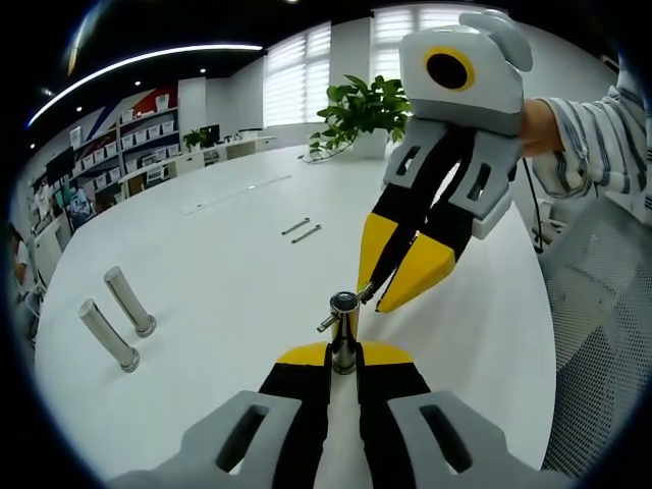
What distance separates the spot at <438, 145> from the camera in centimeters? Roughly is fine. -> 11
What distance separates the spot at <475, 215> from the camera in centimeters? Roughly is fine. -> 9
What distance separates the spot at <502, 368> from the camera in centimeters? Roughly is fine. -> 11
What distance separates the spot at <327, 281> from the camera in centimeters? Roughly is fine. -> 20
